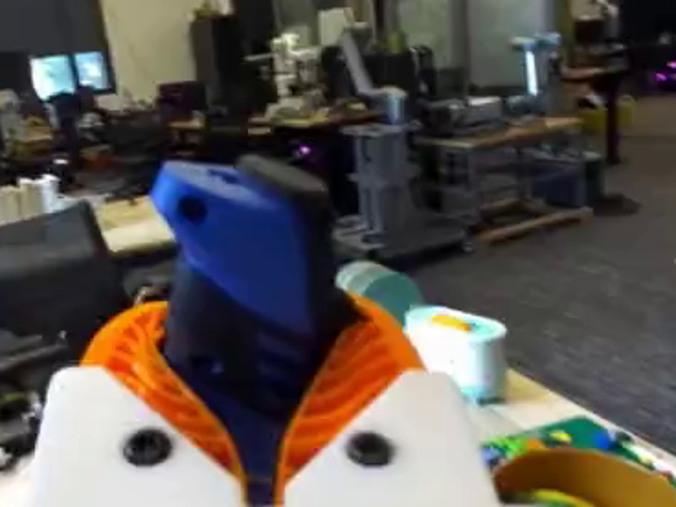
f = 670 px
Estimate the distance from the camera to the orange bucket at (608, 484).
0.59m
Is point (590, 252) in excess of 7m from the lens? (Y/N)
N
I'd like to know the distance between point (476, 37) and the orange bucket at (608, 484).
5.69m
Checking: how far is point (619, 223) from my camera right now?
4.70m
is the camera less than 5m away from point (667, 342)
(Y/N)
Y
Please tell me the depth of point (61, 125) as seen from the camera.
4.48m
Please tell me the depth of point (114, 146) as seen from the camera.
4.48m
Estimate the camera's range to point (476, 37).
5.84m
